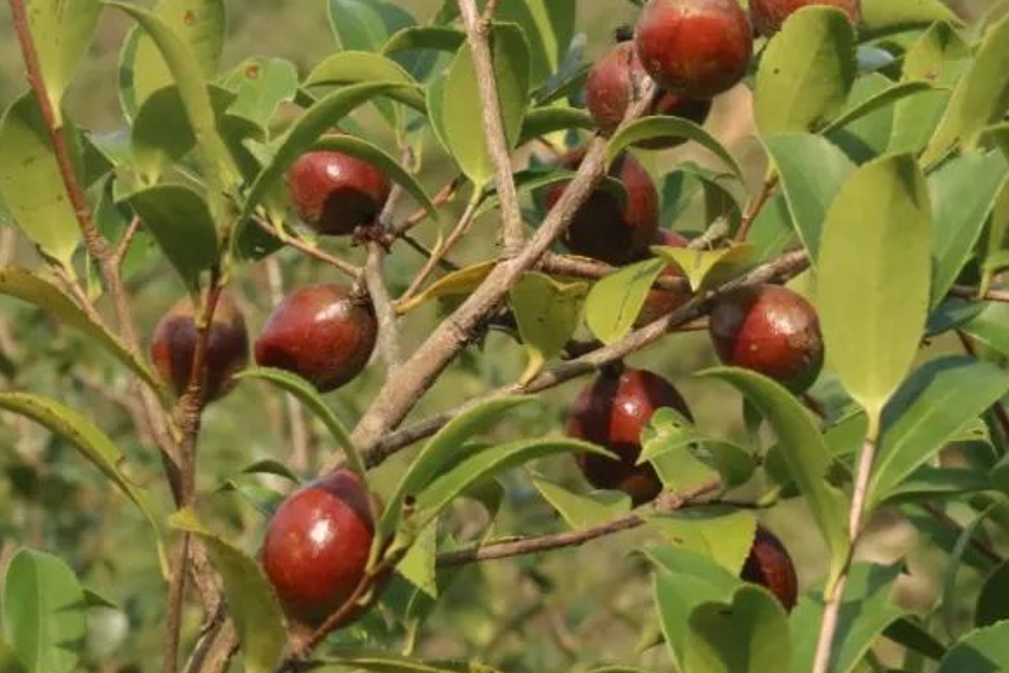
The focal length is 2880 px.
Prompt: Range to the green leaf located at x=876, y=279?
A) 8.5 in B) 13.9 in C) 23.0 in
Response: C

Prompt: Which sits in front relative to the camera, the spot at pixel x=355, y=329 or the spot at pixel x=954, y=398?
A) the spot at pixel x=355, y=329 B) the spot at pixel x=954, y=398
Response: B

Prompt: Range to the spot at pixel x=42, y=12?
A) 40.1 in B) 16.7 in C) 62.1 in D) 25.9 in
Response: D

